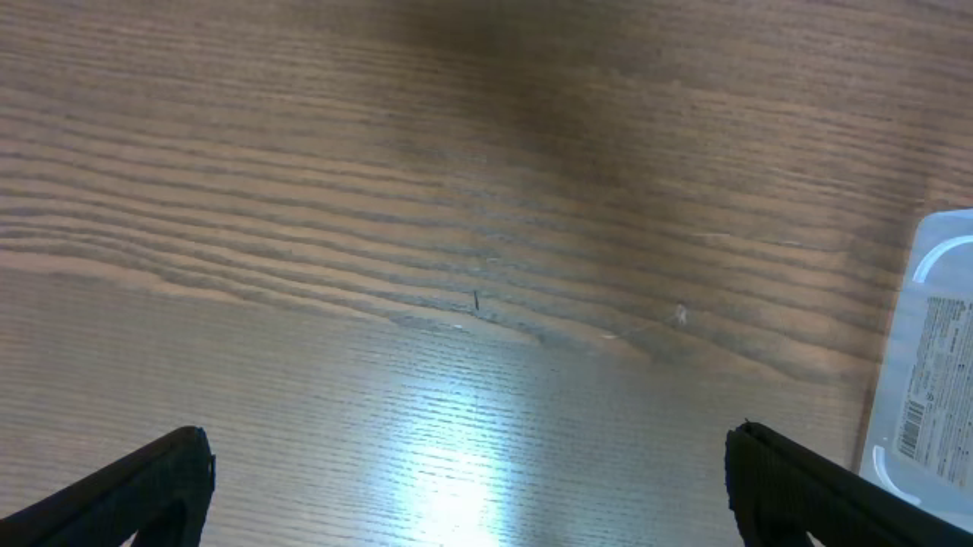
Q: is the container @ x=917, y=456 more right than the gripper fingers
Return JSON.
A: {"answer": true}
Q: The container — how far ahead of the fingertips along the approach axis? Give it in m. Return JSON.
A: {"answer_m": 0.100}
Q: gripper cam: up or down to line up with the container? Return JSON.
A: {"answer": "down"}
